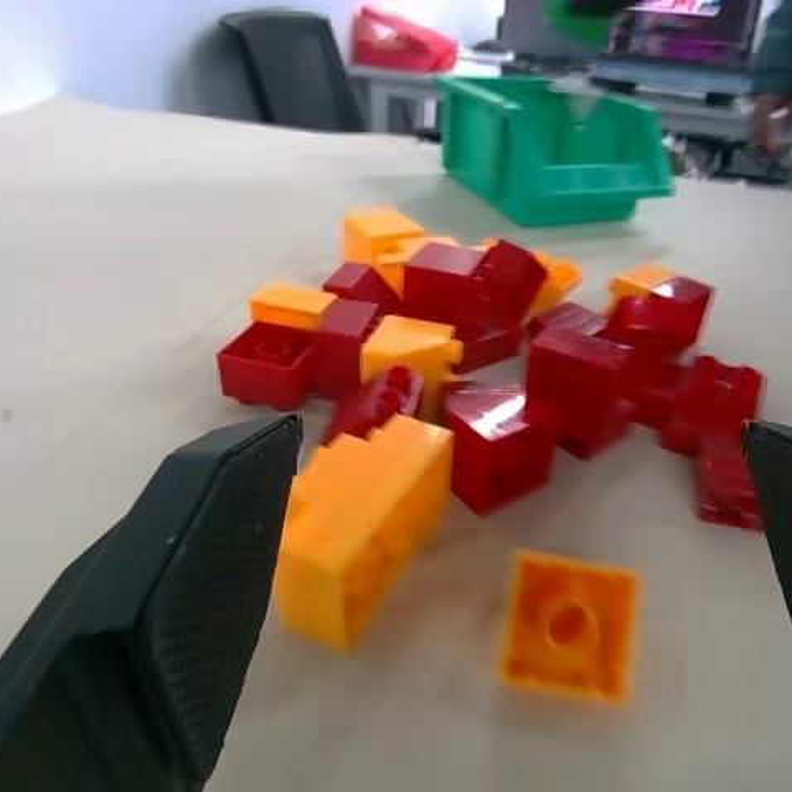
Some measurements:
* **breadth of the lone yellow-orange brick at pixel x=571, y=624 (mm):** 29
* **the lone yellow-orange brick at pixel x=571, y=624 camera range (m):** 0.151
